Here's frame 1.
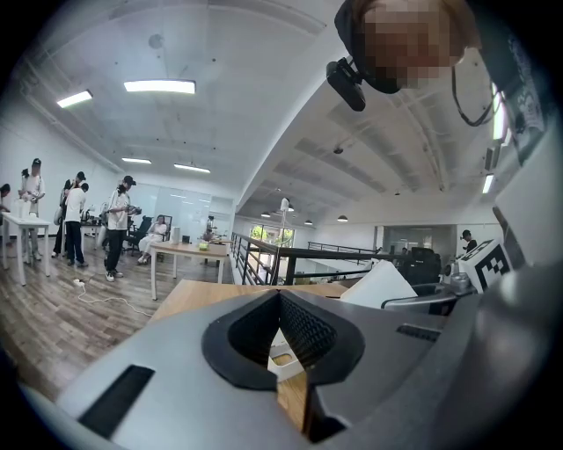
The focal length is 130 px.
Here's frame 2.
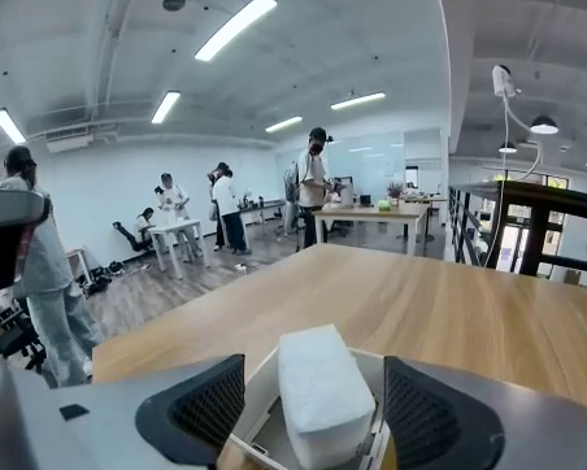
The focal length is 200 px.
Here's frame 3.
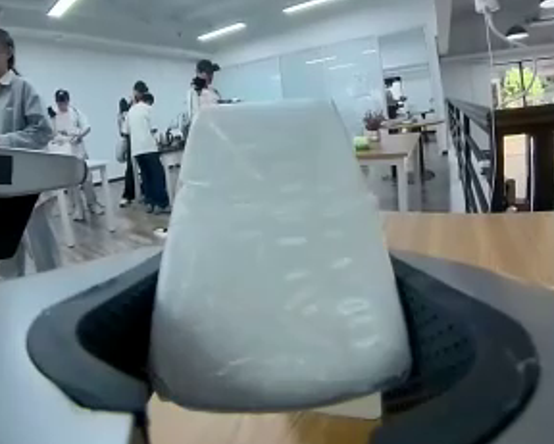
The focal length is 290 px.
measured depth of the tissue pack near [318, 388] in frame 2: 0.10 m
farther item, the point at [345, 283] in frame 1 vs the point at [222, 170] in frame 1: the point at [222, 170] in frame 1
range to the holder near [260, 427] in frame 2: 0.14 m
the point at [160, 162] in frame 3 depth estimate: 3.39 m
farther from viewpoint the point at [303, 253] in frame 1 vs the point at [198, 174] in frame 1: the point at [198, 174] in frame 1
